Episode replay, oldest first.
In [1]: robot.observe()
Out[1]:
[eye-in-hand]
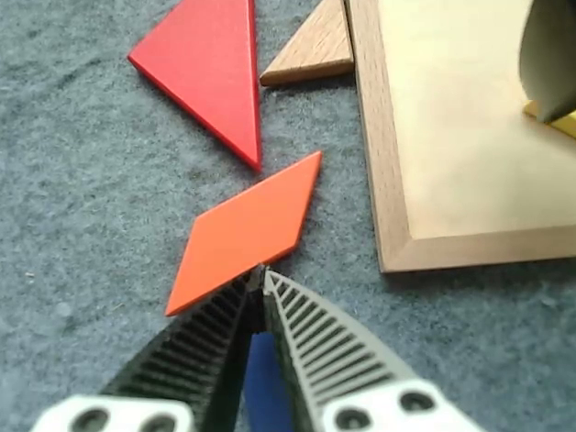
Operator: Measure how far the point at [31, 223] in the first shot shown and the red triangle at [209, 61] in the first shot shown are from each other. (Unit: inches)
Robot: 3.5
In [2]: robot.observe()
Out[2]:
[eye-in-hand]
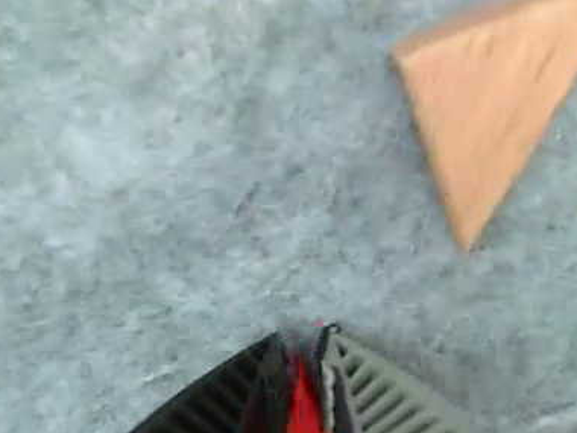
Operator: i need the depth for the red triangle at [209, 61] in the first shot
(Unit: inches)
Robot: 6.0
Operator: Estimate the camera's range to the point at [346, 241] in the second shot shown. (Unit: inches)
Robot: 4.5
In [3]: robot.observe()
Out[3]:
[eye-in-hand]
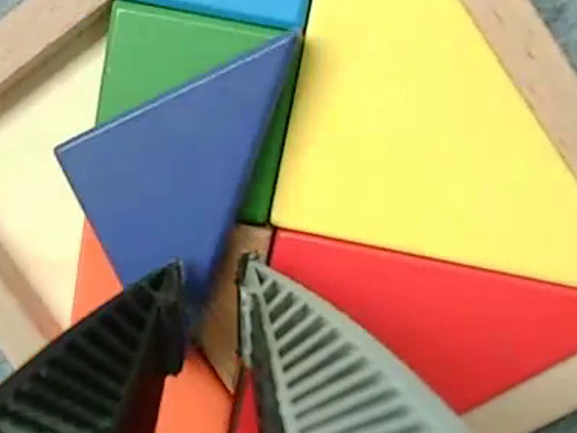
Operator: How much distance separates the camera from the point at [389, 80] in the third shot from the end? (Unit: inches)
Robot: 5.9
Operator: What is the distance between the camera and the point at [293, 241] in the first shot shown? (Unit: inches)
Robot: 5.3
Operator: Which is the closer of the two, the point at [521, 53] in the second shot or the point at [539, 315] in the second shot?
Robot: point at [521, 53] in the second shot
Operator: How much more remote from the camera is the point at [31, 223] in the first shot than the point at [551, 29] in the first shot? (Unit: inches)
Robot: 2.7
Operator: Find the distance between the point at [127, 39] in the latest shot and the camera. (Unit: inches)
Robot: 4.8
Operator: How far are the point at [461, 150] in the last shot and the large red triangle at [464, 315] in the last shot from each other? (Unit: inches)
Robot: 1.2
